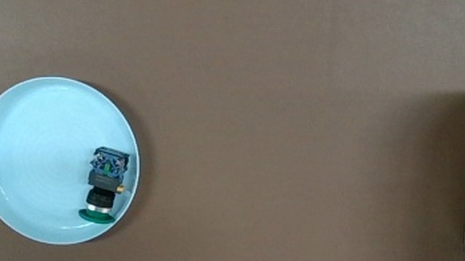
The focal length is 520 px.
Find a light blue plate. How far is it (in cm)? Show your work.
Position in the image: (37, 139)
Endpoints: (56, 77), (56, 243)
Apparent size = 243 - 77 = 166 px
Actual size ≈ 18.2 cm
Depth = focal length * actual size / apparent size = 520 * 18.2 / 166 = 57.0 cm
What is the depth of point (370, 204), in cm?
55.8
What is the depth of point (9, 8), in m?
0.550
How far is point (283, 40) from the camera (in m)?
0.535
